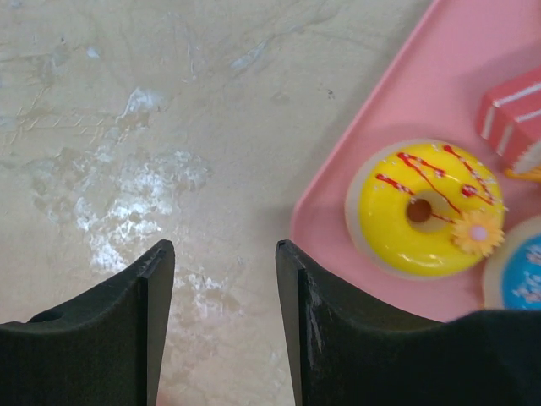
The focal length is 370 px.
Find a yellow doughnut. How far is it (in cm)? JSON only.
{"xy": [423, 198], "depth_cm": 18.1}
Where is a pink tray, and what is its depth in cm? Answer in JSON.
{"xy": [481, 40], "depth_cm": 18.5}
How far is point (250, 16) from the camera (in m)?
0.21
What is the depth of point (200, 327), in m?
0.22
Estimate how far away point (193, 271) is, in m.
0.22
